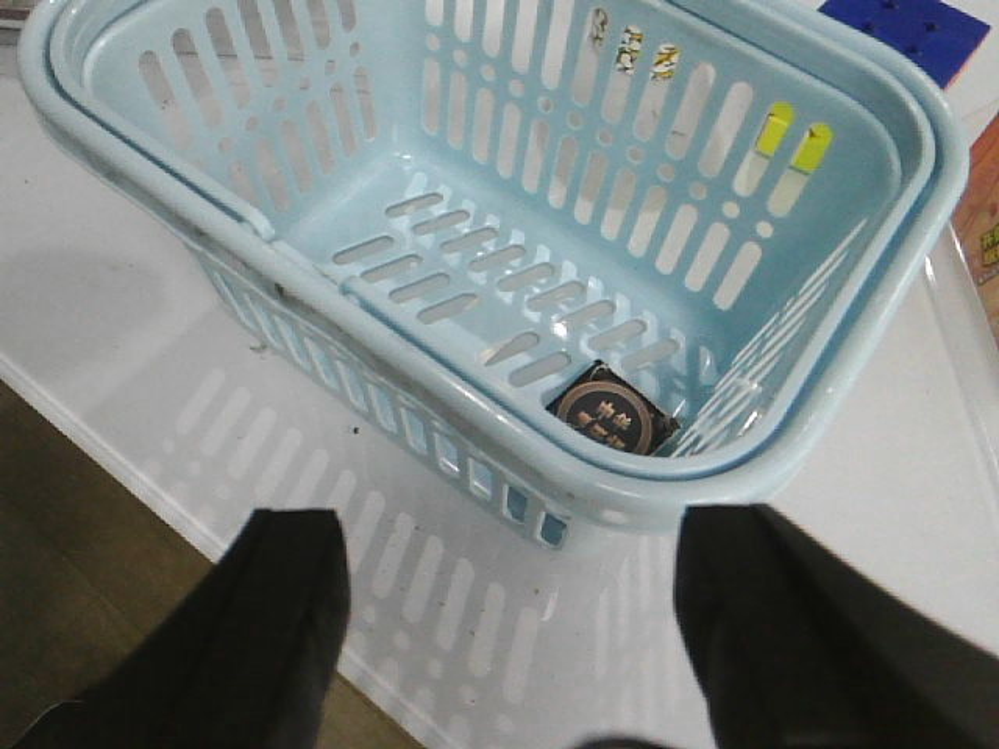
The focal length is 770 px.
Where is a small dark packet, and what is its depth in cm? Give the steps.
Position in the image: (601, 406)
Opposite edges: (573, 384), (655, 449)
Size in the image = √((655 − 573)² + (449 − 384)²) = 105 px
True size ≈ 5.2 cm
Distance = focal length × true size / size in the image = 770 × 5.2 / 105 = 38.1 cm
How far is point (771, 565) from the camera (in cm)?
9.4
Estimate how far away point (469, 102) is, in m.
0.45
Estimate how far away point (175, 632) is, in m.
0.09
